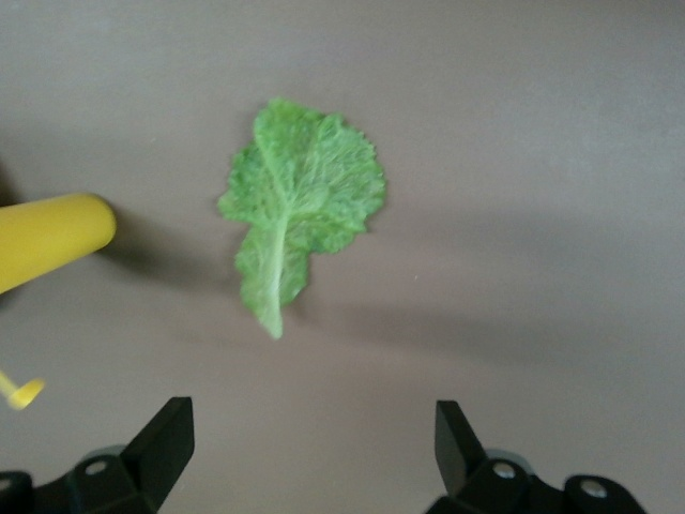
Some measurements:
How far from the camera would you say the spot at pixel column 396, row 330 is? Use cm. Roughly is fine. It's about 36 cm away.
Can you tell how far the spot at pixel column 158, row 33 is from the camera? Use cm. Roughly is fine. It's 30 cm away.
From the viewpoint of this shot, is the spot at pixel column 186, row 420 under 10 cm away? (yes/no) No.
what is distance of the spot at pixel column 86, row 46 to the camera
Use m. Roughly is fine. Close to 0.30 m.
